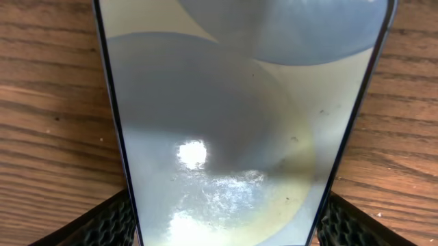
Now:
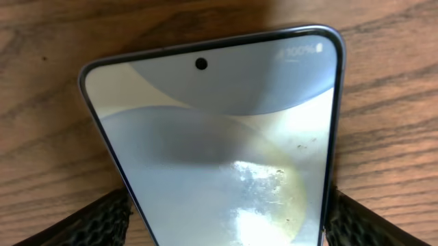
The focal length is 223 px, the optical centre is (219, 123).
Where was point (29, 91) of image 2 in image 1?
out of view
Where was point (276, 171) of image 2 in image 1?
moved
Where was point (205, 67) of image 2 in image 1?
moved
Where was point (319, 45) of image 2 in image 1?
out of view
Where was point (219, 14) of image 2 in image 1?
out of view
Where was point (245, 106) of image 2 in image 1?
moved
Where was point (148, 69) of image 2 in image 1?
out of view
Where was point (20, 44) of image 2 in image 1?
out of view
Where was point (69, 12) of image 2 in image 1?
out of view
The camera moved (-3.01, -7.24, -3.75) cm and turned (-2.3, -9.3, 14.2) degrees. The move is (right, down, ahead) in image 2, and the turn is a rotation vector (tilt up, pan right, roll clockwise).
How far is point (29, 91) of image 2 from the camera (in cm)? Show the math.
Match in image 1: out of view, so can't triangulate
Depth by eye ≈ 7.4 cm
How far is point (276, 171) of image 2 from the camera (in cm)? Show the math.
Match in image 1: it moved, so can't triangulate
Depth by eye ≈ 8.1 cm
